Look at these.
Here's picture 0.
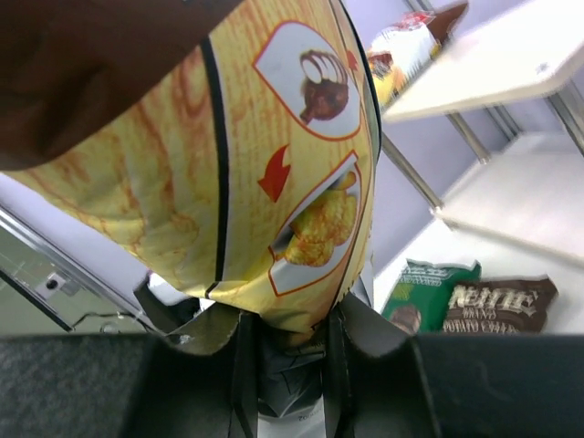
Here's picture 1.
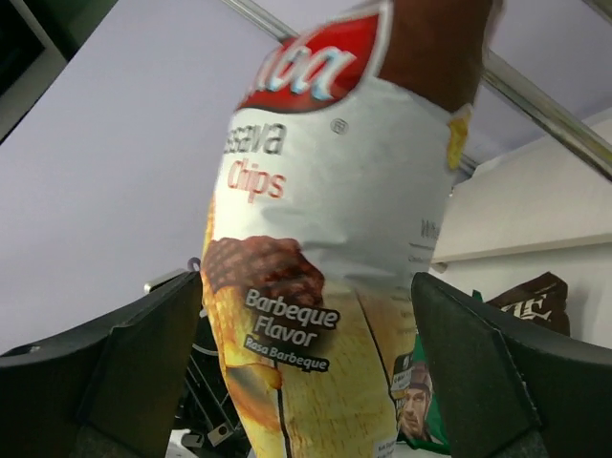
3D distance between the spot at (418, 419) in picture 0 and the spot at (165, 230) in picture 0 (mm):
58
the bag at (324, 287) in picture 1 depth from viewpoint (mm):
140
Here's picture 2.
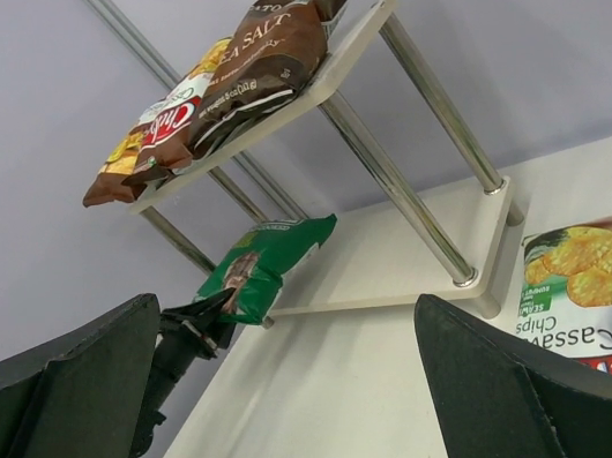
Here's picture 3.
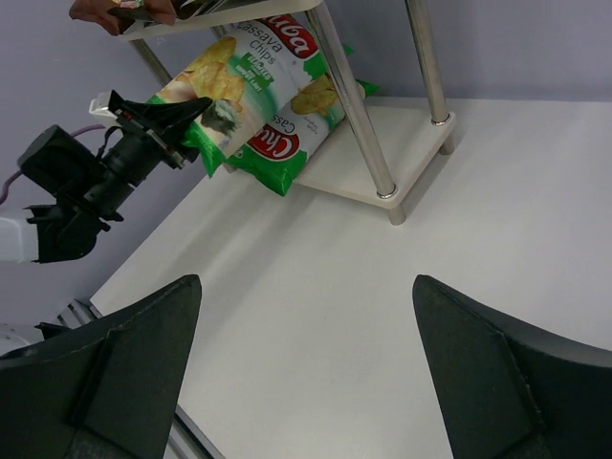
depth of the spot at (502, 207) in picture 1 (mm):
608
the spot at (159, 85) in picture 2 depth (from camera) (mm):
959
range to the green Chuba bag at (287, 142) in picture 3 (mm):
619
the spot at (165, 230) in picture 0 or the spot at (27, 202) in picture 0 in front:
spot at (165, 230) in picture 0
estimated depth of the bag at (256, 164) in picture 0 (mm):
72
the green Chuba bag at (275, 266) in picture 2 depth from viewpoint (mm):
672
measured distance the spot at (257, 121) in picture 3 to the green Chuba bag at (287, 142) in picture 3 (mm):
112
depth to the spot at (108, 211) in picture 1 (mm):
793
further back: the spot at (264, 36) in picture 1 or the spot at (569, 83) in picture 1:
spot at (264, 36) in picture 1
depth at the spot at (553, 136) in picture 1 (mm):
337
